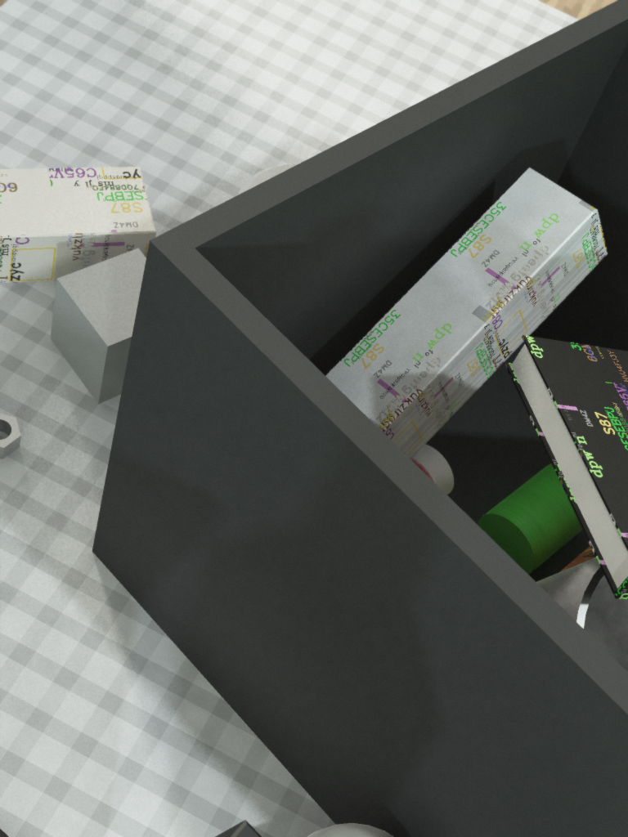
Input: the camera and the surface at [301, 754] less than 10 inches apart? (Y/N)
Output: N.
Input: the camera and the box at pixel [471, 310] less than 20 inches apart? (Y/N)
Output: N.
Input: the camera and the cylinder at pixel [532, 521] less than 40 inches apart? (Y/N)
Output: Y.
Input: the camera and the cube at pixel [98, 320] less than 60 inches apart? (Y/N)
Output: Y.
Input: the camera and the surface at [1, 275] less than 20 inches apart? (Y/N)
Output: N.
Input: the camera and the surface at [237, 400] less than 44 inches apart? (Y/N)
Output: Y.
